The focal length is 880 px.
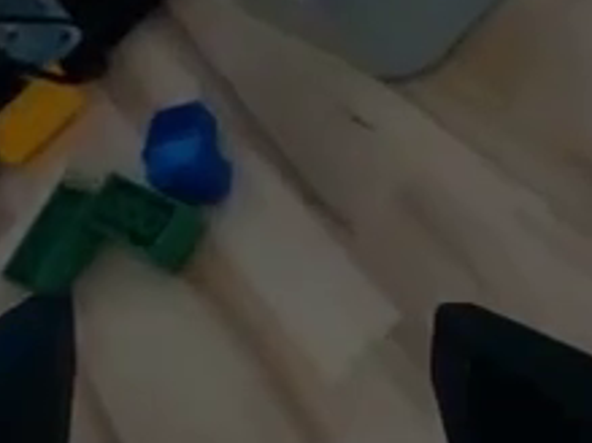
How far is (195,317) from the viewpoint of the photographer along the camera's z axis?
423 mm

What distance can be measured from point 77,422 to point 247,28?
0.247 m

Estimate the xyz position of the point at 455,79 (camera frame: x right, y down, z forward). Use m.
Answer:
(0.073, -0.067, 0.425)

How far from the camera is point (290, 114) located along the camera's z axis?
464 millimetres

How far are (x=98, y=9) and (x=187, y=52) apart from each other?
3.50 inches

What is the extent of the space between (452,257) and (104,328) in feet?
0.600

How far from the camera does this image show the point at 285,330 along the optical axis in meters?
0.395

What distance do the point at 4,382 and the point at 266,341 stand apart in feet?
1.062

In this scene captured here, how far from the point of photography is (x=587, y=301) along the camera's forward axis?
1.115 ft

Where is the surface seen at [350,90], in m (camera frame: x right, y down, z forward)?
(0.026, -0.067, 0.453)

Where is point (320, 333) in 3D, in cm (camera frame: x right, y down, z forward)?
(0.9, 4.8, 38.5)

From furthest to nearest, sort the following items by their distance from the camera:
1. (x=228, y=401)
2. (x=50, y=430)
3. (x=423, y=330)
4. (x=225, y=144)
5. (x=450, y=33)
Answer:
(x=225, y=144) → (x=450, y=33) → (x=228, y=401) → (x=423, y=330) → (x=50, y=430)

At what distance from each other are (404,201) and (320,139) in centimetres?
6.4

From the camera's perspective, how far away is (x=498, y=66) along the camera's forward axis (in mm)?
417

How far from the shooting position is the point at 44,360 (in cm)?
8.5

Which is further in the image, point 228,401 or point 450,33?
point 450,33

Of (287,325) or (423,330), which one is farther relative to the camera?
(287,325)

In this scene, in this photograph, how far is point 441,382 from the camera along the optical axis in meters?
0.108

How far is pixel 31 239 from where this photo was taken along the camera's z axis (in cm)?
47.7

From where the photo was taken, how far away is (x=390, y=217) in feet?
1.314

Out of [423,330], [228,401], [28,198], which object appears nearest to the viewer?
[423,330]

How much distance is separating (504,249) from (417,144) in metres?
0.073

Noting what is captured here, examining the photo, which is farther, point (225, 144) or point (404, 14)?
point (225, 144)
